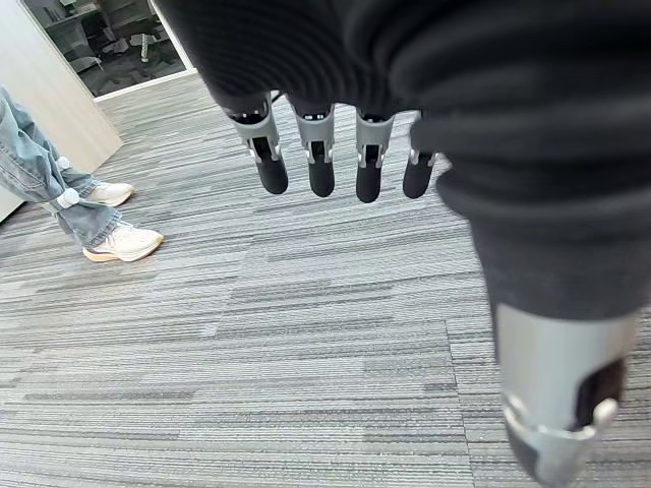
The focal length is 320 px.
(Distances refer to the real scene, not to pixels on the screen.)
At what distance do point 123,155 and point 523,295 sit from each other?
4.950 feet

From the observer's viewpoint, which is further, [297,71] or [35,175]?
[35,175]

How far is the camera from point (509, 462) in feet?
1.026

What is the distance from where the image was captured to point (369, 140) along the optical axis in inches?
5.87

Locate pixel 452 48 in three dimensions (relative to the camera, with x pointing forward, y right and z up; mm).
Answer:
(50, 19, 34)

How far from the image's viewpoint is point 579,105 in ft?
0.147

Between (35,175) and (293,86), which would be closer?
(293,86)

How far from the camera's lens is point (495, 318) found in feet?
0.238

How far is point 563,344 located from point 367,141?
0.118 m

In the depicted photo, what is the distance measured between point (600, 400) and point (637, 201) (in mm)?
42

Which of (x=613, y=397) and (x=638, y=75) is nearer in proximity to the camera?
(x=638, y=75)

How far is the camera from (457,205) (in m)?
0.065

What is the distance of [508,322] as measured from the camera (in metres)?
0.069

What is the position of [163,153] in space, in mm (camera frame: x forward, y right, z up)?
(1154, -609, 397)

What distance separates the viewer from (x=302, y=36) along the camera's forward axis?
6.8 centimetres

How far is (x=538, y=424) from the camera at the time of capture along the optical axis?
7.3 centimetres

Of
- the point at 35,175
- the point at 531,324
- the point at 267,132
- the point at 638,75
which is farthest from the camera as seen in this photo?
the point at 35,175

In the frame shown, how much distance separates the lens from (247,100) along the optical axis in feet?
0.312

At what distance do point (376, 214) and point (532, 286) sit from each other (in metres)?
0.638

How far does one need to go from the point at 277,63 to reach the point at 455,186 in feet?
0.168

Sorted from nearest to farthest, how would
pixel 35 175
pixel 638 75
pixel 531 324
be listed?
pixel 638 75 → pixel 531 324 → pixel 35 175

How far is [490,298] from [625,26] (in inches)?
1.96

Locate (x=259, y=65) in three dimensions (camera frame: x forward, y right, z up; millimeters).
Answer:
(78, -18, 48)
